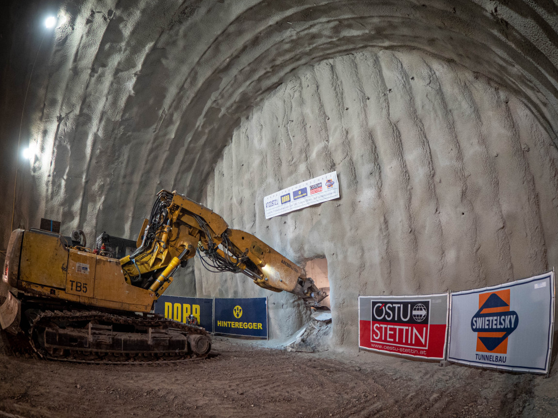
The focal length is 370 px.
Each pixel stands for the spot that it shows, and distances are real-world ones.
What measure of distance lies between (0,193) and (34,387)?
997 centimetres

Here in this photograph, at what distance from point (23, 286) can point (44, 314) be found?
0.61 meters

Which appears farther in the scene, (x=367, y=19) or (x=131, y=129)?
(x=131, y=129)

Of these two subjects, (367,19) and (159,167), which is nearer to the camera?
(367,19)

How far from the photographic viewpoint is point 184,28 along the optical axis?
9363 millimetres

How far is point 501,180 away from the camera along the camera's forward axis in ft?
20.1

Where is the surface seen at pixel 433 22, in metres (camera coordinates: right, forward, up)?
(2.59, 6.15, 3.13)

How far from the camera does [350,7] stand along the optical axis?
7.43m

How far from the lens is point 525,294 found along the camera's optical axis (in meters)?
4.31

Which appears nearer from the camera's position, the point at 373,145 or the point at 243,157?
the point at 373,145

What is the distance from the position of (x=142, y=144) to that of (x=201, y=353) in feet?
23.1

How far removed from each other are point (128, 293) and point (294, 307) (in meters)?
4.27

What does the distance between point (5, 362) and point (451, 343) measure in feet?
19.6

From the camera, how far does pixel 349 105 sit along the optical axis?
28.4 ft

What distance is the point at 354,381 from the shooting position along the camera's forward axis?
16.8ft

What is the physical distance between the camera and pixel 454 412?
3.64m

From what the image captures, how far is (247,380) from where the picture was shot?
5084 mm

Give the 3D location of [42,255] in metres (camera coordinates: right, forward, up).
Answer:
(-3.59, 5.67, -0.70)

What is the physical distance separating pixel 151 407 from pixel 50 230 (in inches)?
168

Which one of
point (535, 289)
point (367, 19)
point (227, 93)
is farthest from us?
point (227, 93)

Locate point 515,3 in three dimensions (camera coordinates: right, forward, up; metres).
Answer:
(2.56, 3.96, 2.23)

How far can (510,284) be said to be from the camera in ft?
15.0

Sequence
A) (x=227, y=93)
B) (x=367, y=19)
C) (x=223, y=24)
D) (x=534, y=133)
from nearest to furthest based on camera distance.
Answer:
1. (x=534, y=133)
2. (x=367, y=19)
3. (x=223, y=24)
4. (x=227, y=93)
